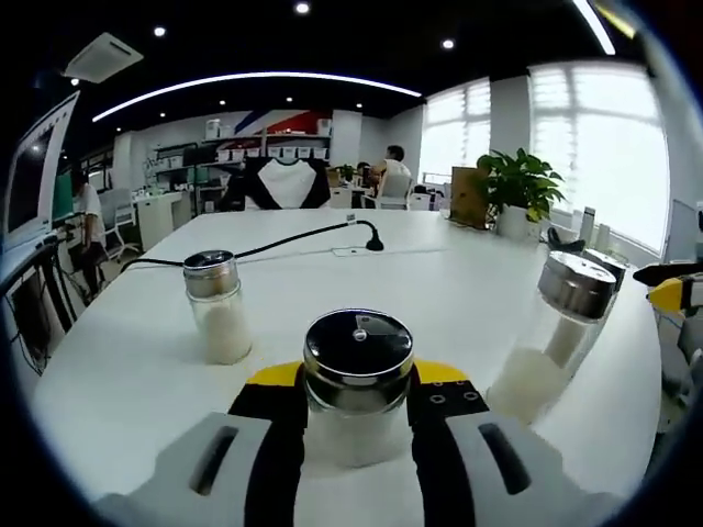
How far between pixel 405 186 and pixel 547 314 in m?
2.66

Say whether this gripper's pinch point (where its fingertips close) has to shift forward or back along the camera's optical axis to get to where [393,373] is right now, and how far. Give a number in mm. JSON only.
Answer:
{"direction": "back", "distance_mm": 46}

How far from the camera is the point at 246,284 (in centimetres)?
29.1

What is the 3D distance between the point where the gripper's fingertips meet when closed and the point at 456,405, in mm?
69

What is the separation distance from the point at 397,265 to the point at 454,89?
12.906 feet

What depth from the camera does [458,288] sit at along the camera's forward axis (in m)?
0.33

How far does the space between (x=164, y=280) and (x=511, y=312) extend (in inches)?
20.55

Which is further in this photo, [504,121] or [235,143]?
[235,143]

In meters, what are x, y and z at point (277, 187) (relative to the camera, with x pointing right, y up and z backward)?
(-0.410, 0.366, -1.060)

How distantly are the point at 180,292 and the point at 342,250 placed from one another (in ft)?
1.00

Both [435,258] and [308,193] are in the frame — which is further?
[308,193]

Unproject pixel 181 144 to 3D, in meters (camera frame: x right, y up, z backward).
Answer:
(-3.911, 2.558, -3.449)

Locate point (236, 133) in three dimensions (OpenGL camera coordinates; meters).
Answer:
(-2.717, 2.814, -4.006)

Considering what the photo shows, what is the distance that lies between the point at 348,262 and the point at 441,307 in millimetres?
182

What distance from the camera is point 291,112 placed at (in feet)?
13.95

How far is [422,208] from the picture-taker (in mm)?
3043

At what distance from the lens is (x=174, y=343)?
0.16m

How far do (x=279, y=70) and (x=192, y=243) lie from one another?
11.356 feet

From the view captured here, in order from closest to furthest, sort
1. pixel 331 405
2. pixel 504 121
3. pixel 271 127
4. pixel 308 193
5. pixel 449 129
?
pixel 331 405 → pixel 308 193 → pixel 504 121 → pixel 449 129 → pixel 271 127

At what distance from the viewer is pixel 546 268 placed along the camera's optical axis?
0.342 feet

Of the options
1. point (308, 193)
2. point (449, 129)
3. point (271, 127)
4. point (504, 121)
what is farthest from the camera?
point (271, 127)

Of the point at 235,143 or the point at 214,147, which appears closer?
the point at 214,147

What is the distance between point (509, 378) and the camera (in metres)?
0.12

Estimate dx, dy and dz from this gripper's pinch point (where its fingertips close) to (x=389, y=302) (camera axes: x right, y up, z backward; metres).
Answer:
(0.039, -0.001, -0.156)

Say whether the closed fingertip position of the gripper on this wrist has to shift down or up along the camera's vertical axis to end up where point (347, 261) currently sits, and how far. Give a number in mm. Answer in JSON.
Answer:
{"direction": "up", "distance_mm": 48}

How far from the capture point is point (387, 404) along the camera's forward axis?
0.08m

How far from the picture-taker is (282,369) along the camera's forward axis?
3.72 inches
